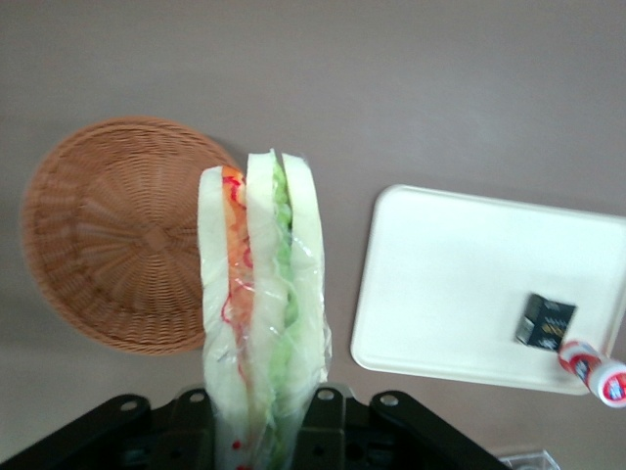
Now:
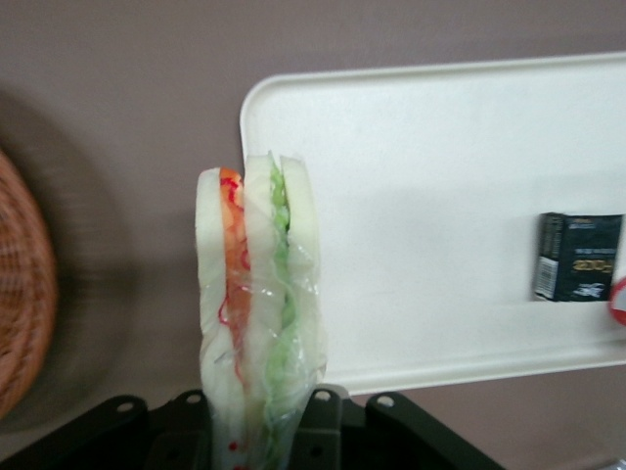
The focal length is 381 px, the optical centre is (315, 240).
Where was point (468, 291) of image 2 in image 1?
[477, 327]
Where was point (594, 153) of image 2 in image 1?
[570, 265]
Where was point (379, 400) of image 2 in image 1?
on the gripper
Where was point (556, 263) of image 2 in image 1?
[533, 325]
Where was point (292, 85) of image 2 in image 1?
[409, 189]
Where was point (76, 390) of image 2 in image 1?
hidden
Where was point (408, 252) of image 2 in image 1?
[449, 297]
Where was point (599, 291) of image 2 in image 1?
[553, 346]
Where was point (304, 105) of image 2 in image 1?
[413, 201]
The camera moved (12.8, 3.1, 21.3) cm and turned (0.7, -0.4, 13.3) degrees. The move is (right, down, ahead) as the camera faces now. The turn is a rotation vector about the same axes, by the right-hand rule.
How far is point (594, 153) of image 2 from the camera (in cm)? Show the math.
Same point in image 1: (570, 265)
Lens distortion: small
Corrected for the turn = (570, 265) rotated by (-0.7, 0.4, -13.3) degrees = (573, 210)
Shift in y = 210 − 153 = 57 px
Pixels from centre = 210 − 240 = -30 px
Depth = (focal length × move down − pixels from centre × move ahead) ÷ shift = (381 × 3.1 − (-30) × 21.3) ÷ 57 = (1181.1 − (-639)) ÷ 57 = 1820.1 ÷ 57 = 31.9 cm
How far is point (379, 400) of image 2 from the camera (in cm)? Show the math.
Same point in image 1: it moves with the camera, so can't triangulate
Depth by eye ≈ 11.3 cm
